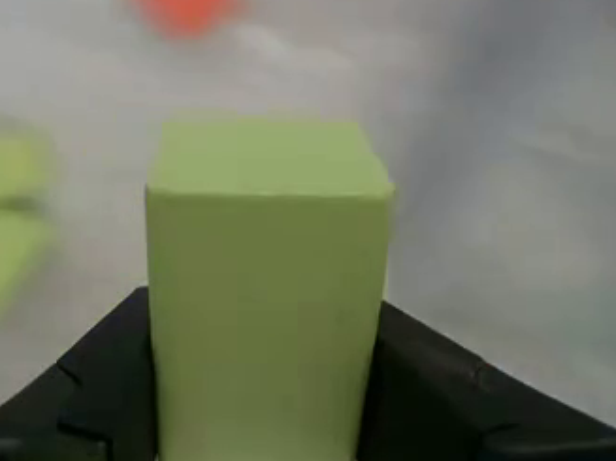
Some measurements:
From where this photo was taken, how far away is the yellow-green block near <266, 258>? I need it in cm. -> 7.6 cm from the camera.
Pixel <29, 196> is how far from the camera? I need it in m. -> It's 0.298 m away.
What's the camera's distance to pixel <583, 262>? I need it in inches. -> 12.0 in, roughly.
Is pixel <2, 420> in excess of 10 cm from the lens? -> No.
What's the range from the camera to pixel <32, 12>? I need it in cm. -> 25.7 cm from the camera.
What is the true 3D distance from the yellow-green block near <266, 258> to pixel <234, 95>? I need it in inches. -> ~8.2 in
